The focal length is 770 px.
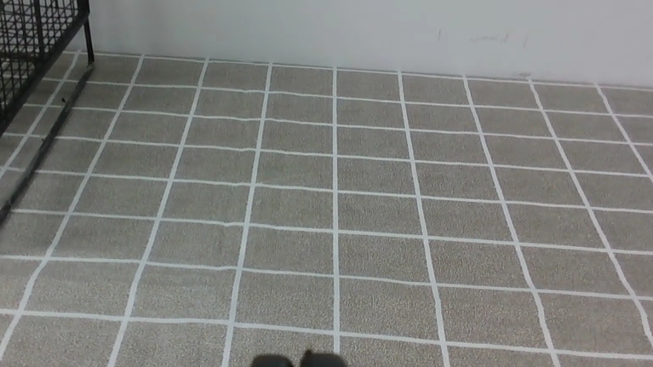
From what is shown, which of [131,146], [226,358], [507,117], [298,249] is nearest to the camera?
[226,358]

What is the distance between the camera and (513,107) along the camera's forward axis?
1.840 feet

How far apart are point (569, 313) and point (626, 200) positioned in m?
0.120

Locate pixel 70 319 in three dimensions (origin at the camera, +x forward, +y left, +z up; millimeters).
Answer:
(346, 118, -63)

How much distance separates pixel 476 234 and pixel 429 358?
0.339 feet

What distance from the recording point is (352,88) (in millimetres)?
568

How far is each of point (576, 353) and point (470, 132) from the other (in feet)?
0.661

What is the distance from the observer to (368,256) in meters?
0.406

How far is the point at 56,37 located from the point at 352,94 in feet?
0.683

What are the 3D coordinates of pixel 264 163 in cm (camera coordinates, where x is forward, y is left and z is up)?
(47.2, 3.8, 1.2)

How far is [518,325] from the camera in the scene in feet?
1.222

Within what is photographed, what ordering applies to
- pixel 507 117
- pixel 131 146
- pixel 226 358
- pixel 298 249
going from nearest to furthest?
pixel 226 358
pixel 298 249
pixel 131 146
pixel 507 117

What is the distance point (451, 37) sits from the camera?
0.588m

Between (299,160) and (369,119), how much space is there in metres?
0.076

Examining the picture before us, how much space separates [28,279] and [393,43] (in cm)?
33.3

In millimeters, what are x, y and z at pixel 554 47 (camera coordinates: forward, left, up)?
(589, -168, 100)

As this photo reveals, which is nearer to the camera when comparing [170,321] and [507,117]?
[170,321]

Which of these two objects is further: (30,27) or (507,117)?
(507,117)

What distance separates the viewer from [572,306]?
1.270 ft

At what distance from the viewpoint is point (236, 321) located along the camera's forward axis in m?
0.355

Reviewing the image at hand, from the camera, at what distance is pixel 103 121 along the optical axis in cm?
50.2

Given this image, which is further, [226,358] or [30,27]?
[30,27]

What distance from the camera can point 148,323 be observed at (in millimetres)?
349
